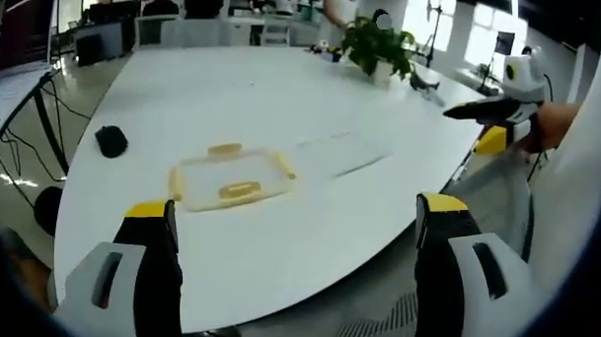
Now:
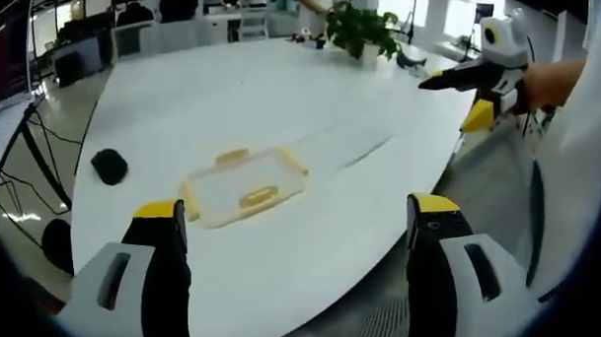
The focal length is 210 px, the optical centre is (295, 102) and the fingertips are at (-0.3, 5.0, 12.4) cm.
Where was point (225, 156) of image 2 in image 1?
[218, 148]
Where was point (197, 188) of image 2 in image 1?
[186, 174]
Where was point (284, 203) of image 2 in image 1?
[267, 200]
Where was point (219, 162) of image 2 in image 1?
[211, 153]
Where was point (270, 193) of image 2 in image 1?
[251, 188]
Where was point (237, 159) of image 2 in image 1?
[228, 153]
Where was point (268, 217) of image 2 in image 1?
[247, 211]
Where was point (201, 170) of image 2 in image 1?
[193, 159]
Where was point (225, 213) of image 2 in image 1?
[207, 200]
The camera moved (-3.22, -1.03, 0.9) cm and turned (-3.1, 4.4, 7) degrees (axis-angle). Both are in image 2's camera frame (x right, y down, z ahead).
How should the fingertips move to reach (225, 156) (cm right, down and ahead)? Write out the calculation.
In image 1: (218, 148)
Lens distortion: small
With the camera's turn undone = (218, 148) rotated by (3.1, -4.4, -7) degrees = (206, 148)
Disparity in x = 206 − 225 = -19 px
Pixels from centre = 206 − 295 = -89 px
Depth = (focal length × move right − pixels from centre × move ahead) / disparity = (210 × (-3.22) − (-89) × 0.9) / (-19) = (-676.2 − (-80.1)) / (-19) = -596.1 / (-19) = 31.4 cm
Right of the camera ≈ -11.1 cm
Down from the camera ≈ 8.5 cm
From the fingertips = (right, down, depth) − fingertips = (-11.1, 8.5, 31.4) − (-0.3, 5.0, 12.4) = (-10.8, 3.5, 19.0) cm
Is that point where the fingertips would close? no
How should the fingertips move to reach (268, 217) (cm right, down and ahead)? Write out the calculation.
In image 1: (247, 211)
Lens distortion: significant, but it mostly cancels in the depth
With the camera's turn undone = (247, 211) rotated by (3.1, -4.4, -7) degrees = (244, 205)
Disparity in x = 244 − 268 = -24 px
Pixels from centre = 244 − 295 = -51 px
Depth = (focal length × move right − pixels from centre × move ahead) / disparity = (210 × (-3.22) − (-51) × 0.9) / (-24) = (-676.2 − (-45.9)) / (-24) = -630.3 / (-24) = 26.3 cm
Right of the camera ≈ -3.7 cm
Down from the camera ≈ 16.2 cm
From the fingertips = (right, down, depth) − fingertips = (-3.7, 16.2, 26.3) − (-0.3, 5.0, 12.4) = (-3.4, 11.2, 13.9) cm
Is that point where the fingertips would close? no
